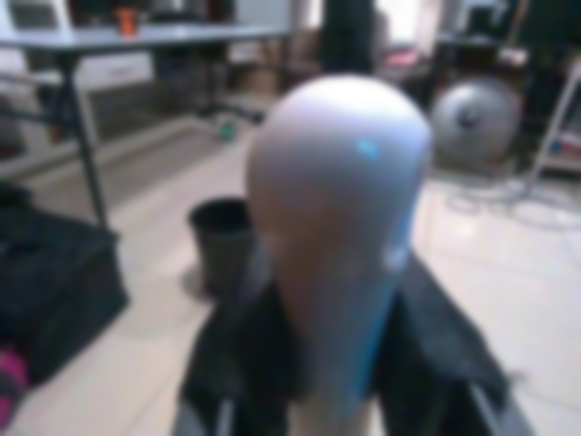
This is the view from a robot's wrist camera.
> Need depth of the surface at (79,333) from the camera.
88.3 cm
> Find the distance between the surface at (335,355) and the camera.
6.4 cm
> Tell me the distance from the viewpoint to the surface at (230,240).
95.2 cm
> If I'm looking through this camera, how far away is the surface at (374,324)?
6.2 cm
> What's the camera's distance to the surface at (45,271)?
79.0 cm
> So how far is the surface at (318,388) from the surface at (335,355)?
1.1 cm
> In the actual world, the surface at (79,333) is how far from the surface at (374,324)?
100.6 cm
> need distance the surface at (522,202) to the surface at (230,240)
144.0 cm
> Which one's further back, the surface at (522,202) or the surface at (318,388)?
The surface at (522,202)
